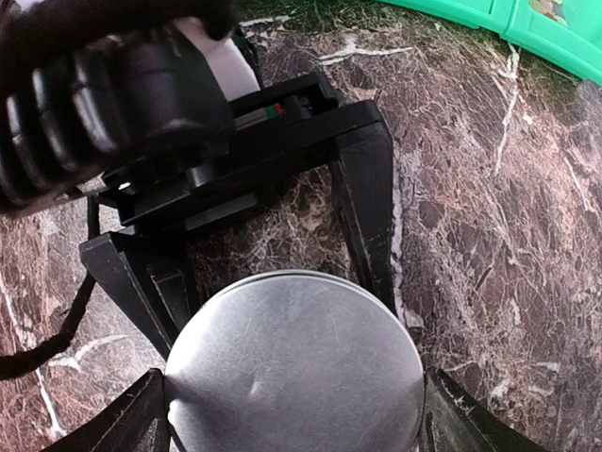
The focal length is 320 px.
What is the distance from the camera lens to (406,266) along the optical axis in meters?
0.167

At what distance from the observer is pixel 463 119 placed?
0.188 meters

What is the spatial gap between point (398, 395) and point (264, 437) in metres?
0.042

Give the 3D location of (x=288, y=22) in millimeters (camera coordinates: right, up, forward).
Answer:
(-9, 151, 208)

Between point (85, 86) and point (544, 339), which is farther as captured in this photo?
point (544, 339)

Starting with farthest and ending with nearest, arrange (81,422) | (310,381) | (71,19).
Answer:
(81,422), (310,381), (71,19)

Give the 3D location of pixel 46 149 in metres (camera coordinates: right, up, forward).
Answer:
(-0.028, 0.008, 0.027)

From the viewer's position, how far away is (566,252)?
16.7 centimetres

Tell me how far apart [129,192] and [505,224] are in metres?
0.203

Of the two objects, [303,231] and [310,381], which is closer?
[310,381]

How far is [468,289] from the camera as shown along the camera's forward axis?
16.4 centimetres

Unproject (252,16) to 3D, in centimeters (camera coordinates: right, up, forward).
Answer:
(-3.6, 16.0, 21.1)

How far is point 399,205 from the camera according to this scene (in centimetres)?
17.5

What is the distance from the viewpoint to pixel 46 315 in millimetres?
161

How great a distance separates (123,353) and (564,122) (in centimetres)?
35.0

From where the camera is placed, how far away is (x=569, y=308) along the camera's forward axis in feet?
0.519

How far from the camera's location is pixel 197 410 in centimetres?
8.3

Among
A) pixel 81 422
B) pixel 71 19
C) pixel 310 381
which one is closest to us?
pixel 71 19

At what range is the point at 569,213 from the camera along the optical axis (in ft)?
0.566

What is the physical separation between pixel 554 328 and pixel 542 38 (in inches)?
8.07

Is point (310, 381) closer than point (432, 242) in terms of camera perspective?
Yes

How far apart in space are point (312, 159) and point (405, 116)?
0.345ft

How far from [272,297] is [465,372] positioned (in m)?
0.133
